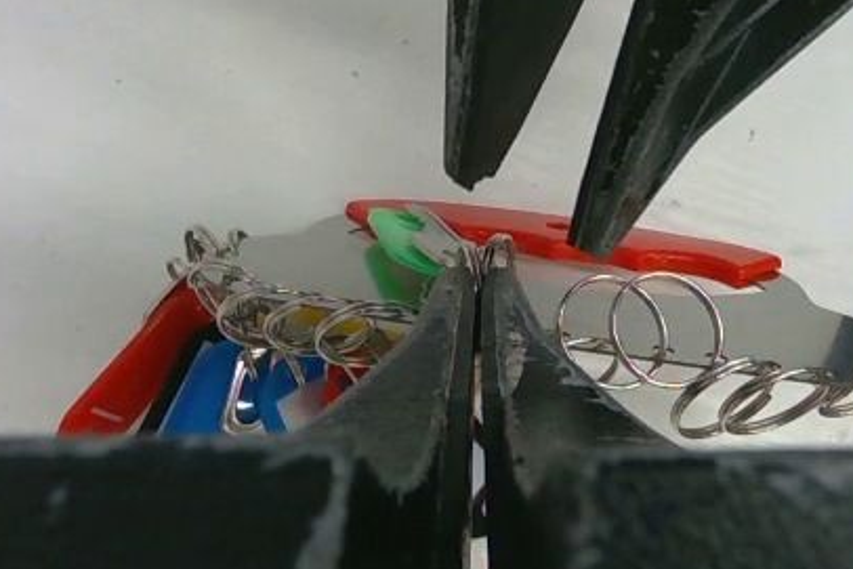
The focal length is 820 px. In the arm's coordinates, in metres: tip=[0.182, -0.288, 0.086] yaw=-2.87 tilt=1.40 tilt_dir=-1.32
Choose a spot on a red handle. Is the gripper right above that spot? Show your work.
Red handle: at (127, 389)
Spot straight below the gripper: (478, 284)
Error right in the image: about -0.080 m
Error up in the image: about -0.003 m
Image right, in the arm's axes = (cos(yaw), sin(yaw)) = (cos(-2.87), sin(-2.87)) = (-0.963, -0.268)
Image up, in the arm's axes = (-sin(yaw), cos(yaw)) = (0.268, -0.963)
Move = error right * image right + error up * image up = -0.080 * (-0.963, -0.268) + (-0.003) * (0.268, -0.963) = (0.076, 0.024) m
New position = tip + move = (0.182, -0.288) + (0.076, 0.024) = (0.258, -0.264) m
Length of the move = sqrt(0.076^2 + 0.024^2) = 0.080 m
Lined up (within 0.02 m)? 0.080 >= 0.02, so no
